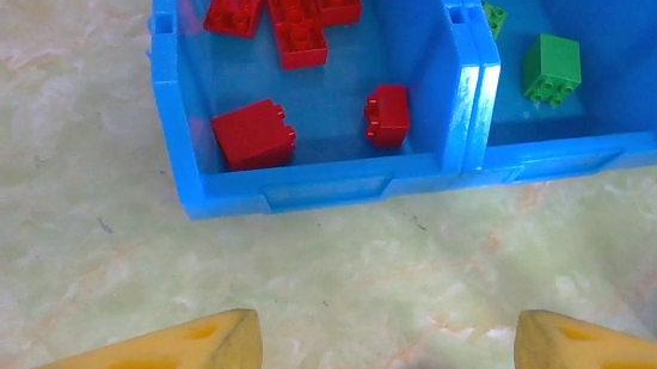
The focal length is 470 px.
(1) Would the short green lego at (553, 59) be on the right or left hand side of a person looking over the camera's shoulder?
Solution: right
(2) Which way, left or right, would I slide the gripper in a photo edit to move it toward the short green lego at (553, 59)?
Solution: right
